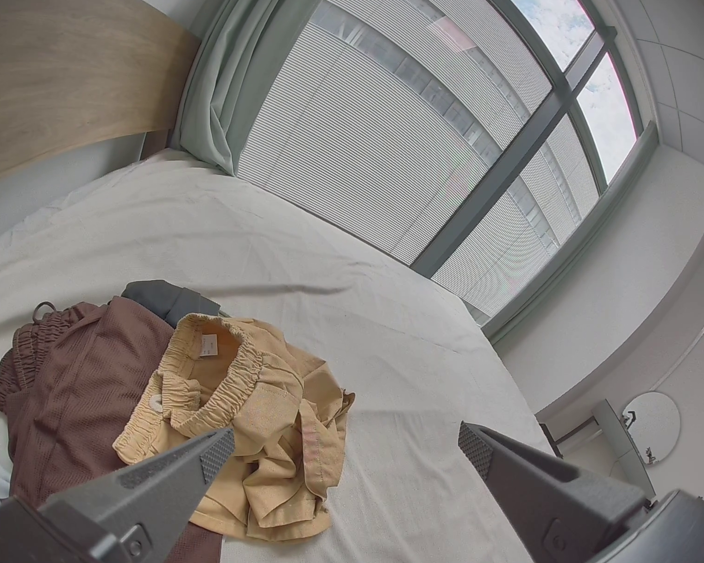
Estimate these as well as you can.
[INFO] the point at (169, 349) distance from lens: 24 cm
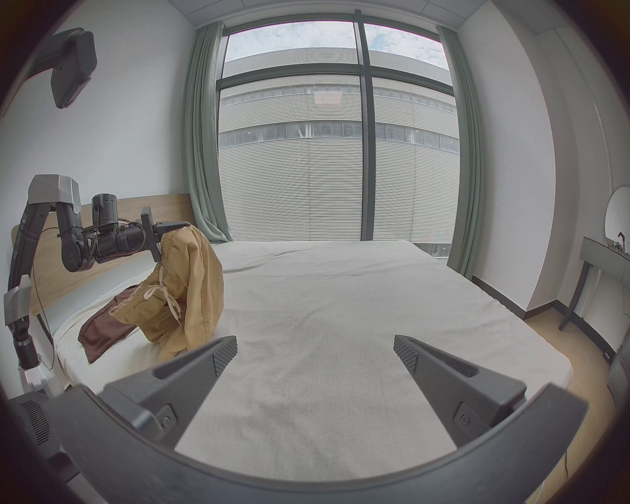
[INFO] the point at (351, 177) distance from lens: 145 cm
